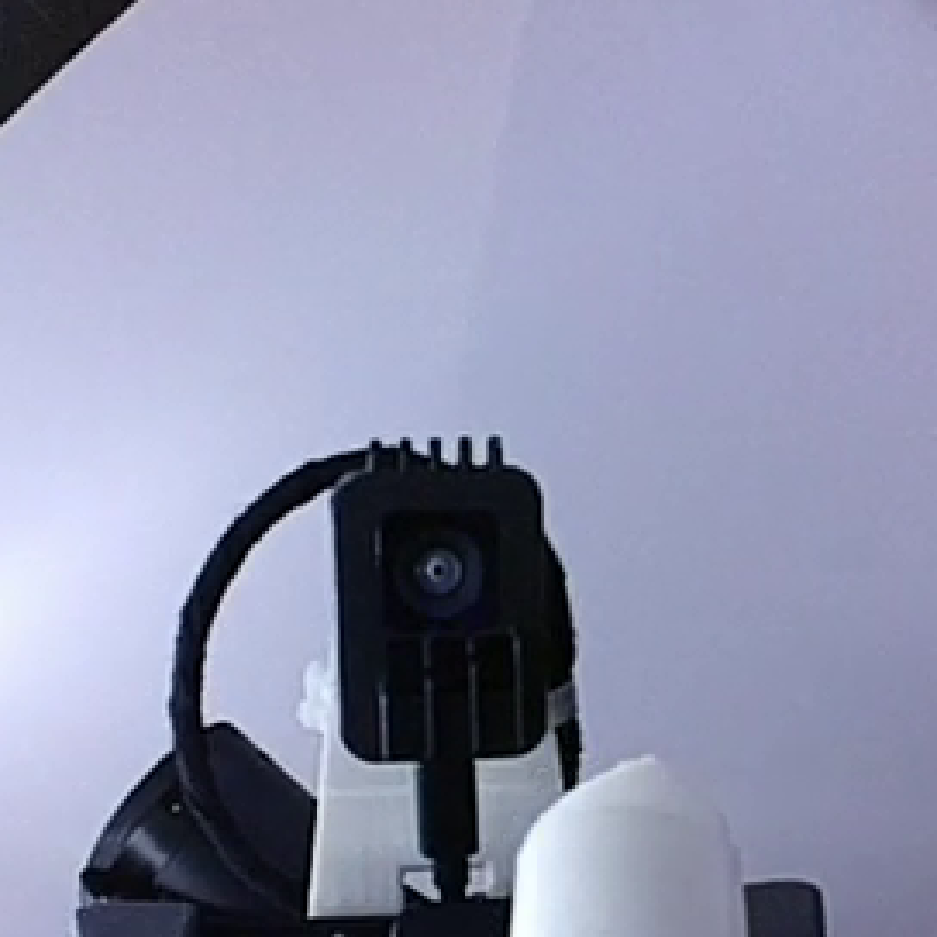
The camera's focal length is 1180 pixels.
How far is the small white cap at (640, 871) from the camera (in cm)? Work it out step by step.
Real span ≈ 1.9 cm
Edge pixels: (520, 868), (740, 874)
Span in the image = √((740 − 520)² + (874 − 868)²) = 220 px
Distance from the camera = focal length × real span ÷ span in the image = 1180 × 1.9 ÷ 220 = 10.2 cm
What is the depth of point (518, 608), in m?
0.202
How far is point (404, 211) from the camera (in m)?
0.695
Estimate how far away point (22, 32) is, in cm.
279.7
